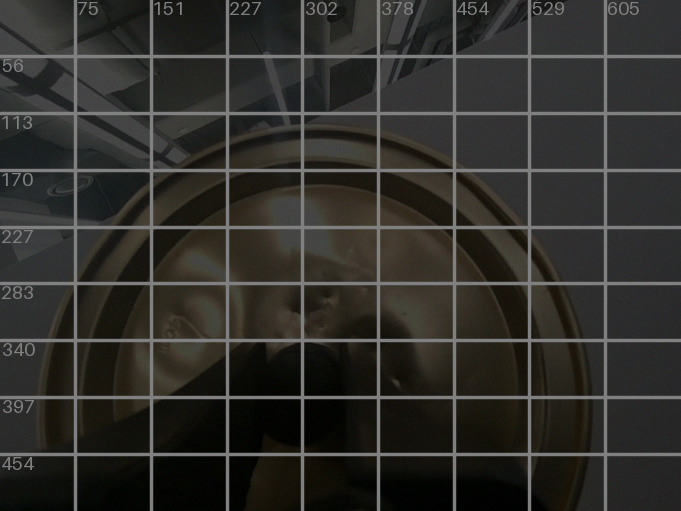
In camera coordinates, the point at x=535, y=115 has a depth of 28.2 centimetres.
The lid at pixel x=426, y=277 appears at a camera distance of 13.7 centimetres.
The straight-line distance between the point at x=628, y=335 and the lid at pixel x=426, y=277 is 19.0 centimetres.
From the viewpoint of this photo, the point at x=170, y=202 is 13.6 centimetres away.
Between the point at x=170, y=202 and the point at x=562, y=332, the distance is 13.2 centimetres.
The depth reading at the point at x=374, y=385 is 8.9 centimetres.
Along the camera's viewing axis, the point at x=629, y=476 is 22.9 centimetres out.
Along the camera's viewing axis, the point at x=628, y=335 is 25.1 centimetres out.
